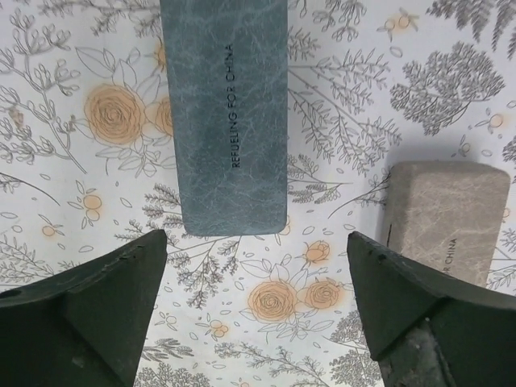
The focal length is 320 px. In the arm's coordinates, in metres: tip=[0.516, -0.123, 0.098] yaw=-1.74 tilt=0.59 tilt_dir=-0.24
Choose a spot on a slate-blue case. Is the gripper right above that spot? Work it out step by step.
Slate-blue case: pixel (230, 112)
Where the gripper would land: (252, 207)
Error right in the picture ≈ -0.013 m
Error up in the picture ≈ 0.057 m
Picture right, in the arm's axes = (cos(yaw), sin(yaw)) = (cos(-1.74), sin(-1.74)) = (-0.168, -0.986)
Picture up, in the arm's axes = (-sin(yaw), cos(yaw)) = (0.986, -0.168)
Move = error right × picture right + error up × picture up = -0.013 × (-0.168, -0.986) + 0.057 × (0.986, -0.168) = (0.058, 0.003) m
New position = tip + move = (0.516, -0.123) + (0.058, 0.003) = (0.574, -0.120) m
Distance to move = √(0.058² + 0.003²) = 0.058 m
Lined up (within 0.02 m)? 0.058 ≥ 0.02, so no
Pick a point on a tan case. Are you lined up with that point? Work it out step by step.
Tan case: pixel (447, 222)
Where the gripper would land: (252, 207)
Error right in the picture ≈ 0.125 m
Error up in the picture ≈ -0.010 m
Picture right, in the arm's axes = (cos(yaw), sin(yaw)) = (cos(-1.74), sin(-1.74)) = (-0.168, -0.986)
Picture up, in the arm's axes = (-sin(yaw), cos(yaw)) = (0.986, -0.168)
Move = error right × picture right + error up × picture up = 0.125 × (-0.168, -0.986) + (-0.010) × (0.986, -0.168) = (-0.031, -0.122) m
New position = tip + move = (0.516, -0.123) + (-0.031, -0.122) = (0.485, -0.245) m
Distance to move = √((-0.031)² + (-0.122)²) = 0.126 m
Lined up (within 0.02 m)? 0.126 ≥ 0.02, so no
